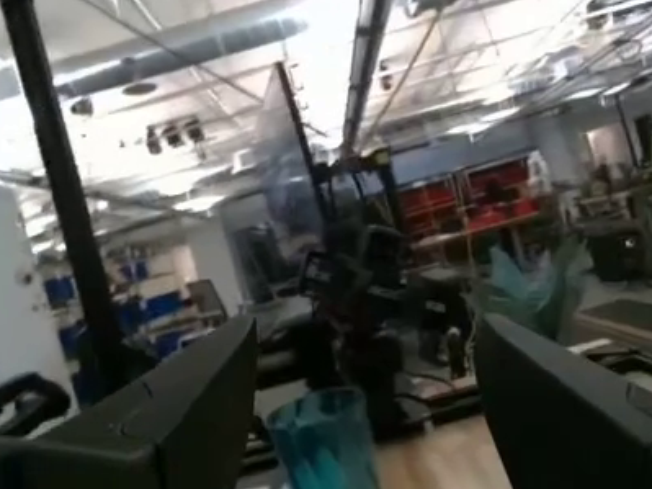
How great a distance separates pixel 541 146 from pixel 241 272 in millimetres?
3187

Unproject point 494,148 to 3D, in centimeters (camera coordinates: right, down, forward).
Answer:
(162.6, -93.1, 515.3)

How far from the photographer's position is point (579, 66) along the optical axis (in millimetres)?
4926

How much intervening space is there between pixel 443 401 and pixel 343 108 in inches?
181.56

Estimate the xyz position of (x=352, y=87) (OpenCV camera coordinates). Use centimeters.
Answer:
(23.0, -139.5, 473.6)

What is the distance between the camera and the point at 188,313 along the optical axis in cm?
536.0

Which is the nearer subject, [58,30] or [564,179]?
[58,30]

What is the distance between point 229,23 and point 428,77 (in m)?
2.060

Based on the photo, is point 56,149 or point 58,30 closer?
point 56,149

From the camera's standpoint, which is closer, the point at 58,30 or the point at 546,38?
the point at 58,30

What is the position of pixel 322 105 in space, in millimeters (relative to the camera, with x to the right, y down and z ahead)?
(-34, -1322, 5065)

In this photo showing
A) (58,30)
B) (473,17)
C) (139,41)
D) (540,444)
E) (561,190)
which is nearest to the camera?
(540,444)

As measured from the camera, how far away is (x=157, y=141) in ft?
17.110

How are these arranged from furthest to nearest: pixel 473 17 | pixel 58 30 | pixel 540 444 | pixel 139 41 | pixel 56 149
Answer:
pixel 473 17
pixel 139 41
pixel 58 30
pixel 56 149
pixel 540 444

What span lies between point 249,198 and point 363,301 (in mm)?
4931

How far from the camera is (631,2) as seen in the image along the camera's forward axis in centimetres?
465.6

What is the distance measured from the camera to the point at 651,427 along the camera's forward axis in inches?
2.46

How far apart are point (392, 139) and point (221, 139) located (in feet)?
5.656

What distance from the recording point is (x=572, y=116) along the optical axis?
496.7 centimetres

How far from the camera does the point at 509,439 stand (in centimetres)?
9.0

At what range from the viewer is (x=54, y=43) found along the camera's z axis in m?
3.682

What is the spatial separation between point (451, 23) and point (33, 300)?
4292mm

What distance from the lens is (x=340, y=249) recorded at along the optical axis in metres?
0.693
